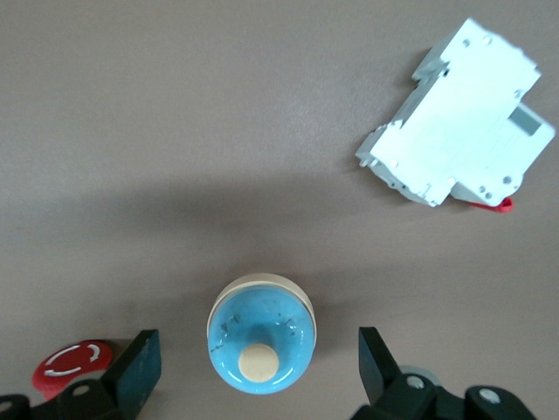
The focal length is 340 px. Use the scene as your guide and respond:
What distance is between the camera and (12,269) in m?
0.20

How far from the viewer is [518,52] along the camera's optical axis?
0.494 feet

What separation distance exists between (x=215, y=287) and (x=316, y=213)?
0.245ft

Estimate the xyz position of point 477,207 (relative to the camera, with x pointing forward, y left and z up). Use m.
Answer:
(0.195, -0.114, 0.002)

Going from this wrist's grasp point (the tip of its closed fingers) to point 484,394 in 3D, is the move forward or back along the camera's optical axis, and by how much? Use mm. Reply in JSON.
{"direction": "back", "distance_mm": 68}

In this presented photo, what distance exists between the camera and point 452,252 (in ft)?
0.65

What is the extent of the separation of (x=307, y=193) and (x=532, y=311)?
15.5cm

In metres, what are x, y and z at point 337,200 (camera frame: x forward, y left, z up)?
(0.195, -0.032, 0.006)

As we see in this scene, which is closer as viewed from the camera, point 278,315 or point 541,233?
point 278,315

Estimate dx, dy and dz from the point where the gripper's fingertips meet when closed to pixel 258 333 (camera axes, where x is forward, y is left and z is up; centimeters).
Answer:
(0.4, 0.0, -0.1)

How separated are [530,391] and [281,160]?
0.21 meters

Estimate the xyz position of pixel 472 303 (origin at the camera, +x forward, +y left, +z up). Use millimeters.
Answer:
(203, -115, -55)

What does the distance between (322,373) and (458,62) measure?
0.608 feet

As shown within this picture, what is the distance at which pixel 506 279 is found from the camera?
0.20 metres

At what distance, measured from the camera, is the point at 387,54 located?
0.18m

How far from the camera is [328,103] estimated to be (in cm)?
18.7

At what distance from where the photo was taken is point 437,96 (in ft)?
0.50

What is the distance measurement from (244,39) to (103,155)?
4.00 inches

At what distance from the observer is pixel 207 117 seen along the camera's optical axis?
0.616ft

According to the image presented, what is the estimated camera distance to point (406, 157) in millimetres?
157

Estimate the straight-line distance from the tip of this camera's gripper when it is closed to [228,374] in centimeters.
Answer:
3.0

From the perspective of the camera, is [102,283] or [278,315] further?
[102,283]

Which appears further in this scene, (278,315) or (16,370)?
(16,370)

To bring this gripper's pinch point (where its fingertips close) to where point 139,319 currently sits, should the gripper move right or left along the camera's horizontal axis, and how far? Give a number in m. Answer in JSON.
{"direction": "left", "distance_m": 0.075}
